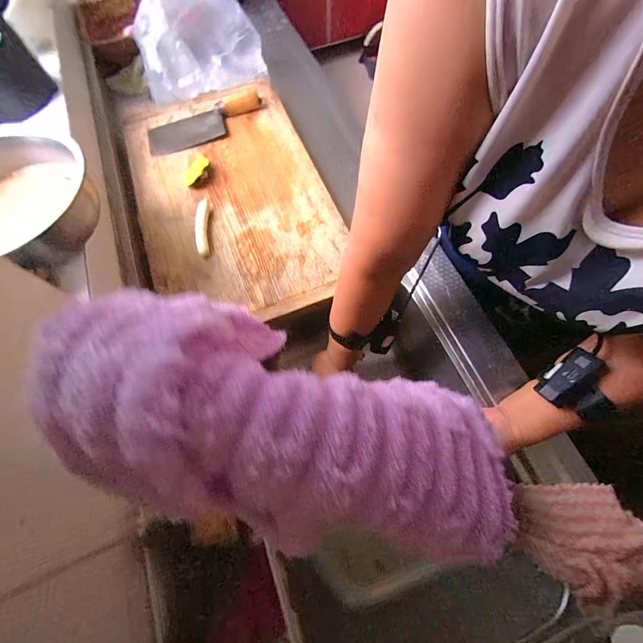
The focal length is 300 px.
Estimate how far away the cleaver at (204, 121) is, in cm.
59.2
